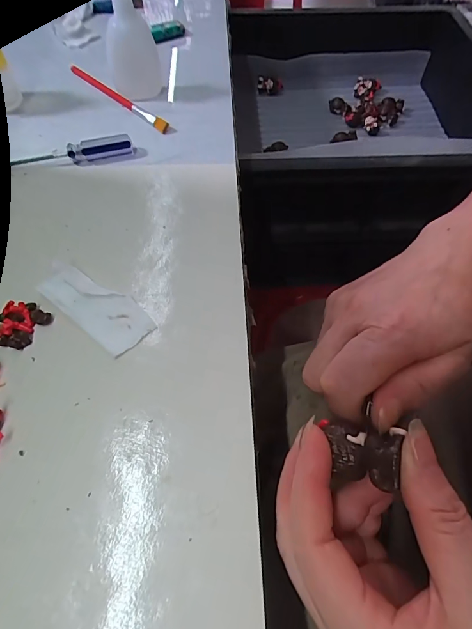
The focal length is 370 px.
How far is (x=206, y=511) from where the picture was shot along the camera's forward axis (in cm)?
17.7

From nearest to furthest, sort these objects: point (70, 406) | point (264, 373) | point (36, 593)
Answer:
point (36, 593) < point (70, 406) < point (264, 373)

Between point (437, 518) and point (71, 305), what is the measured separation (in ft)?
0.712

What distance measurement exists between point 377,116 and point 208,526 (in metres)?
0.676

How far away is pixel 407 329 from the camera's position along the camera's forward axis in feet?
0.562

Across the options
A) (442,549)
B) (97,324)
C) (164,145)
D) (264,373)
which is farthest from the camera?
(264,373)

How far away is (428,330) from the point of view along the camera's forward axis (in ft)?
0.566

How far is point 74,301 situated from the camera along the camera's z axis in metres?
0.232

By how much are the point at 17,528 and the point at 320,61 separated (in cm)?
74.4

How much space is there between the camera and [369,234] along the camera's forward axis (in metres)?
0.517

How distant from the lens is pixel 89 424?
0.648 feet

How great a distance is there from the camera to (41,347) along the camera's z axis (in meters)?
0.220

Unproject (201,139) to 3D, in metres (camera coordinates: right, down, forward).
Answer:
(-0.030, -0.153, 0.322)

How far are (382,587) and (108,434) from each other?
14.6 centimetres

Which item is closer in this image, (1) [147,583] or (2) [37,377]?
(1) [147,583]

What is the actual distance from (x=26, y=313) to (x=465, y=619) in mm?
250

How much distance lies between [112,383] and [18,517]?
0.242ft

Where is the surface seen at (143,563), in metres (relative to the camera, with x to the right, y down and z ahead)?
(-0.042, 0.112, 0.165)

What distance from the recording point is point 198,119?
33.3cm

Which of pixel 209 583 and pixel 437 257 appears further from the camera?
pixel 437 257

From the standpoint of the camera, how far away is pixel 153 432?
19.6 centimetres

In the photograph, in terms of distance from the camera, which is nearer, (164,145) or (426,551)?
(426,551)

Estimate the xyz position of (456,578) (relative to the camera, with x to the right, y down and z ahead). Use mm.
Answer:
(77, 92, 128)
